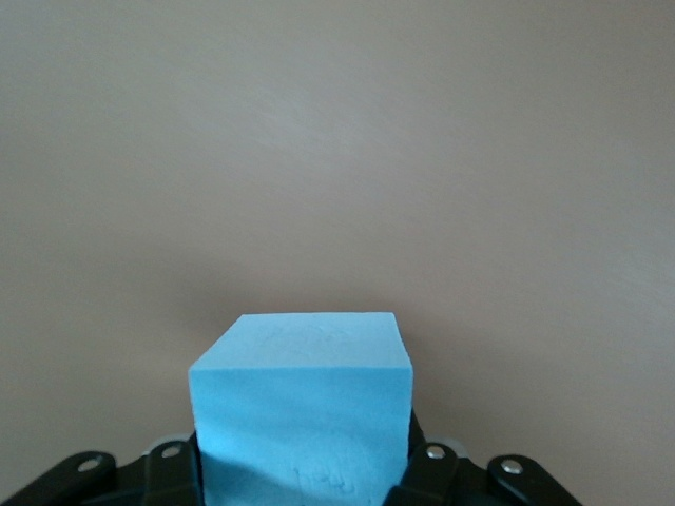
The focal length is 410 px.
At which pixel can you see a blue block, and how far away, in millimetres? (301, 406), 112 mm
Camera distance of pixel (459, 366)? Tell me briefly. The distance between the lens and pixel (459, 366) is 261 mm.
